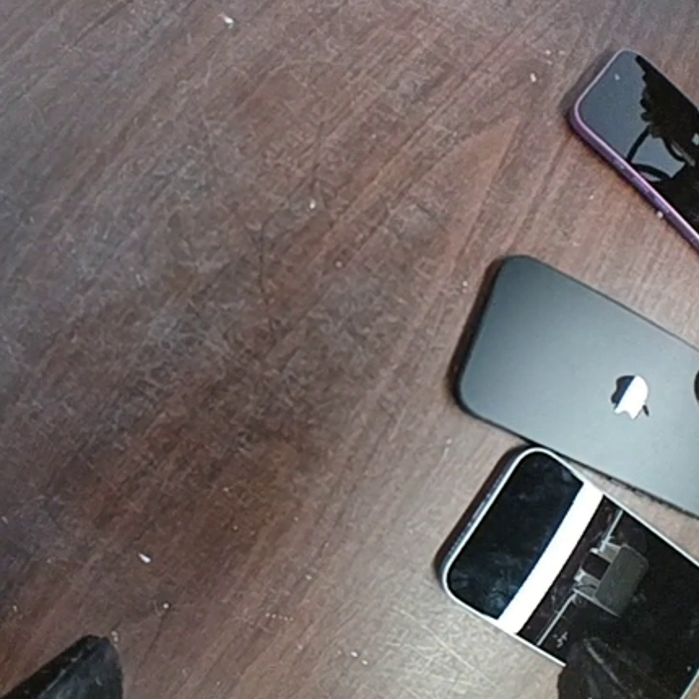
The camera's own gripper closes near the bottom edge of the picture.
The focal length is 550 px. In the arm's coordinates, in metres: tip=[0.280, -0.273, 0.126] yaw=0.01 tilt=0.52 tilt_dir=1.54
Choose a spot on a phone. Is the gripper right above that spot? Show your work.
Phone: at (631, 114)
Going straight down, the gripper lands at: (336, 558)
Gap right in the image ≈ 0.145 m
Gap up in the image ≈ 0.202 m
Image right, in the arm's axes = (cos(yaw), sin(yaw)) = (cos(0.01), sin(0.01)) = (1.000, 0.010)
Image up, in the arm's axes = (-sin(yaw), cos(yaw)) = (-0.010, 1.000)
Move = gap right × image right + gap up × image up = 0.145 × (1.000, 0.010) + 0.202 × (-0.010, 1.000) = (0.143, 0.203) m
Goal = tip + move = (0.280, -0.273) + (0.143, 0.203) = (0.423, -0.070) m
Length of the move = √(0.143² + 0.203²) = 0.248 m
Lined up (within 0.02 m)? 0.248 ≥ 0.02, so no
